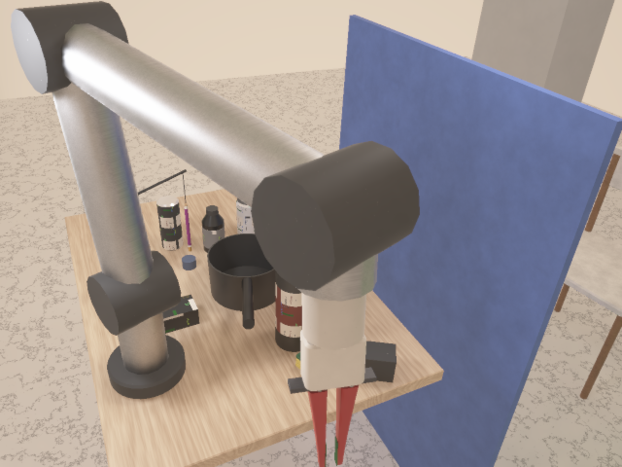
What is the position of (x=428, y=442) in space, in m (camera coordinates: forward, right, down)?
(1.614, 0.358, 0.637)

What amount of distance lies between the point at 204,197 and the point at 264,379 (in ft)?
2.385

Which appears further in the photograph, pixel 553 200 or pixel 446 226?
pixel 446 226

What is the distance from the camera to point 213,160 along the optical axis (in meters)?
0.522

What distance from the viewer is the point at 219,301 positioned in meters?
1.167

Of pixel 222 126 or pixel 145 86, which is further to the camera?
pixel 145 86

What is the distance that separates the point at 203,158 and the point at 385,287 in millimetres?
1204

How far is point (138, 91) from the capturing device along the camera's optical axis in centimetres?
58.5

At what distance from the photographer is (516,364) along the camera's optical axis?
119.0 centimetres

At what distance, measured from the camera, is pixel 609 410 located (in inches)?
81.44

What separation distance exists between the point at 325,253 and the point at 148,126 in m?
0.283

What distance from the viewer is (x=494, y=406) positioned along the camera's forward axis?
50.85 inches

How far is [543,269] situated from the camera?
106.2cm

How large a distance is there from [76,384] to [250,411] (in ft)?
4.632

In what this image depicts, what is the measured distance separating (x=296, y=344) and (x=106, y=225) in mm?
443

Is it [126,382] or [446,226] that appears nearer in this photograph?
[126,382]

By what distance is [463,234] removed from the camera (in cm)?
126.7

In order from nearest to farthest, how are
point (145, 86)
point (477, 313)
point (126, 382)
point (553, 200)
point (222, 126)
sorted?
1. point (222, 126)
2. point (145, 86)
3. point (126, 382)
4. point (553, 200)
5. point (477, 313)

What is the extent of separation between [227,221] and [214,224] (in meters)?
0.178

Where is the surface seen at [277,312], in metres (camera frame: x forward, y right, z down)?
(1.029, -0.065, 0.154)

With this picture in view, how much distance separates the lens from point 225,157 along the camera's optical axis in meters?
0.510

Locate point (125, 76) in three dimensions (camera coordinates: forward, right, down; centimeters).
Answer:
(60.0, -21.0, -17.8)

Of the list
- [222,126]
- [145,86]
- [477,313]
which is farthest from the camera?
[477,313]
